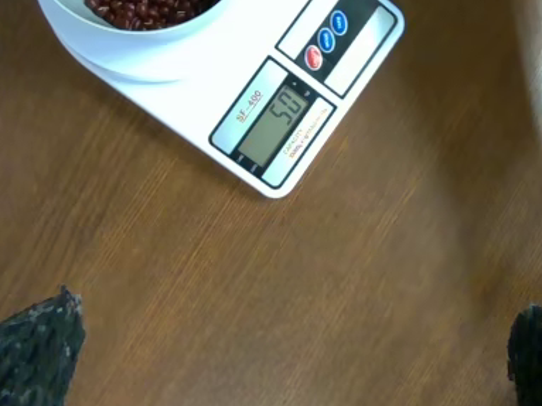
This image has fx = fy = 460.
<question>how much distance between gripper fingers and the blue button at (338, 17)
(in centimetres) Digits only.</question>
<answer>24.6</answer>
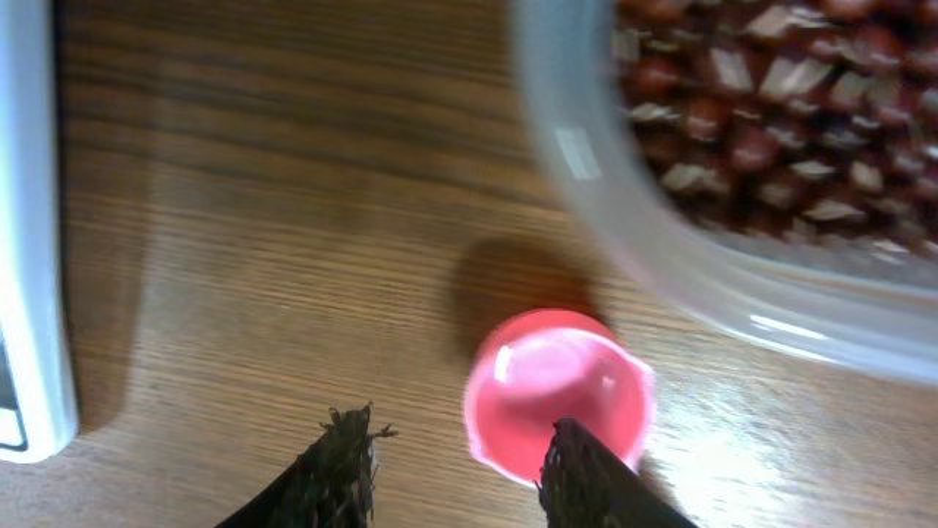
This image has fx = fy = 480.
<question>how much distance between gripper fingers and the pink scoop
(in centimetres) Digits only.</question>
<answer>4.9</answer>
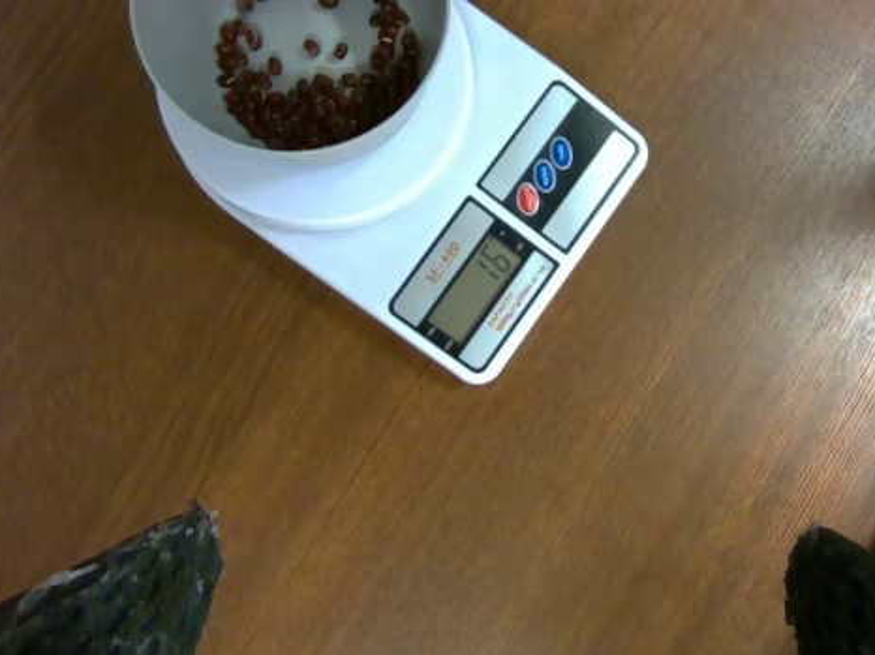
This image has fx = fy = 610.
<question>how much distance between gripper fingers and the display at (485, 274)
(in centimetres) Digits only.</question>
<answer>21.2</answer>
